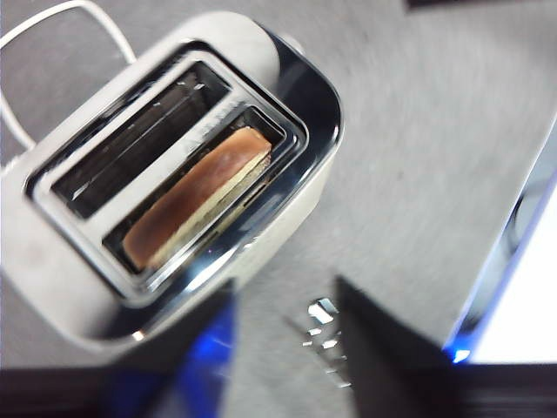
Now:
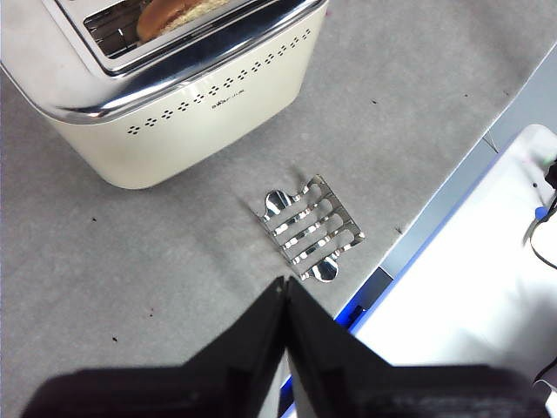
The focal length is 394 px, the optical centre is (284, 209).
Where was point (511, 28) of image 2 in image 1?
[529, 56]
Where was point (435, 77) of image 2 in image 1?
[459, 132]
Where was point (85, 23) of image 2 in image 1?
[102, 236]
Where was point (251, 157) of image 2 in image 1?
[286, 267]
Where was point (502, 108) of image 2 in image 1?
[540, 149]
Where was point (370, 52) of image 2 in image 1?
[385, 123]
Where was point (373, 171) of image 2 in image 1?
[417, 252]
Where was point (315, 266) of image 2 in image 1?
hidden
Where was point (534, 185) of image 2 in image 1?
out of view
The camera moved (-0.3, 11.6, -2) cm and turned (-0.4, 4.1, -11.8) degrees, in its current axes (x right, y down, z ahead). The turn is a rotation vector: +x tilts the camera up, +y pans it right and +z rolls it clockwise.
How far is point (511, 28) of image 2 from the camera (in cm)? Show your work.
In image 1: (529, 56)
Lens distortion: small
With the camera's turn undone = (529, 56) rotated by (0.4, -4.1, 11.8) degrees = (517, 108)
Disparity in y = 108 - 28 = 80 px
Pixels from centre = 108 - 209 = -101 px
Depth = (focal length * move down - pixels from centre * move ahead) / disparity = (394 * 11.6 - (-101) * (-2)) / 80 = (4570.4 - 202) / 80 = 4368.4 / 80 = 54.6 cm
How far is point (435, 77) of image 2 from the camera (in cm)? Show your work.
In image 1: (459, 132)
Lens distortion: small
With the camera's turn undone = (459, 132) rotated by (0.4, -4.1, 11.8) degrees = (438, 165)
Disparity in y = 165 - 77 = 88 px
Pixels from centre = 165 - 209 = -44 px
Depth = (focal length * move down - pixels from centre * move ahead) / disparity = (394 * 11.6 - (-44) * (-2)) / 88 = (4570.4 - 88) / 88 = 4482.4 / 88 = 50.9 cm
